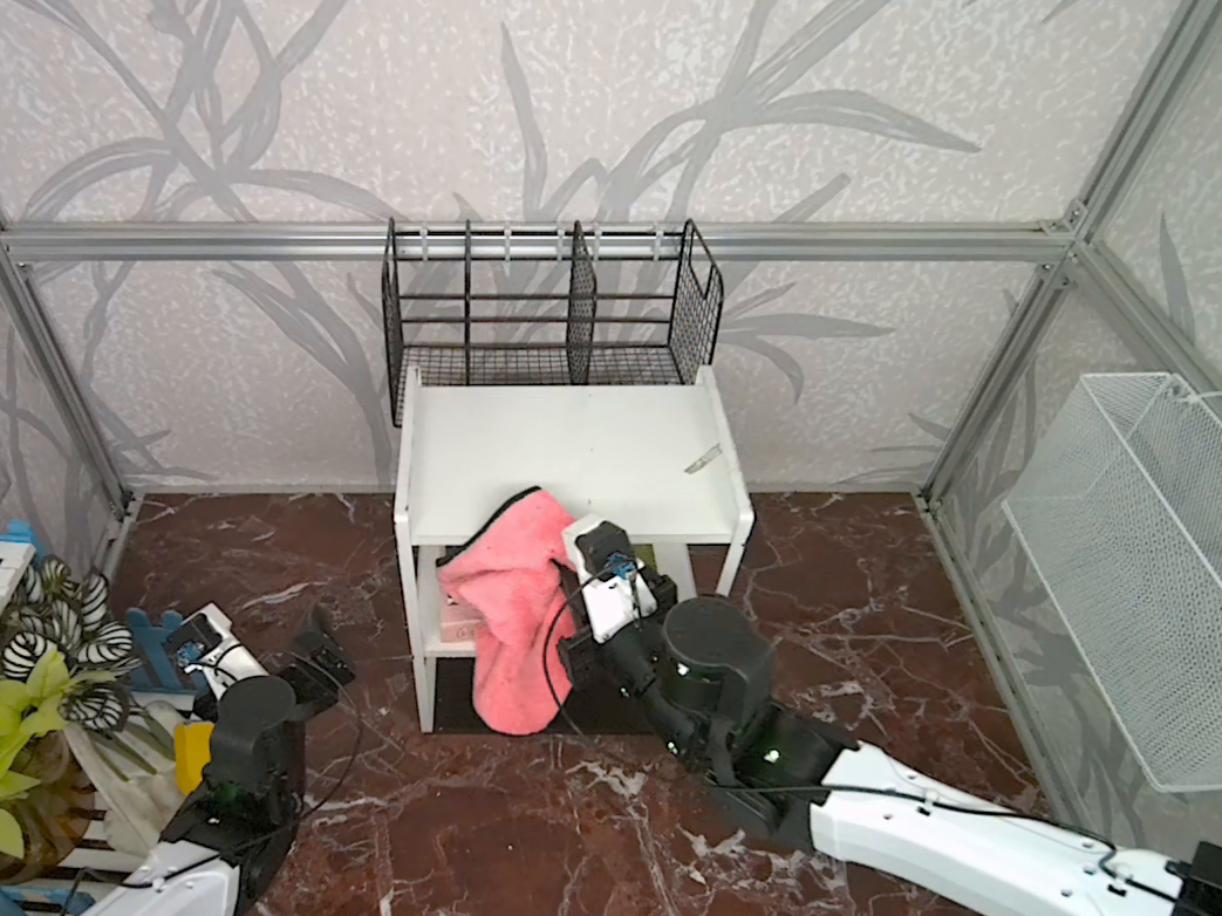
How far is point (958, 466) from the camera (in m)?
1.205
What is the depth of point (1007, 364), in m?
1.076
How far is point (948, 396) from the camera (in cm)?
116.3
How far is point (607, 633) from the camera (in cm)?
64.5
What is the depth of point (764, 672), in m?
0.531
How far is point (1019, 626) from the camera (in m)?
1.108
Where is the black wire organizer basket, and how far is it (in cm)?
(606, 298), 104.1 cm
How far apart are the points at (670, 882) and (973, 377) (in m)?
0.771
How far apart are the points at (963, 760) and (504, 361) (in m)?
0.724
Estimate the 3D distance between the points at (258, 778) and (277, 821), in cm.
4.3
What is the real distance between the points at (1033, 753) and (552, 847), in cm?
59.0
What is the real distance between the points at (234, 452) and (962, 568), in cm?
103.7
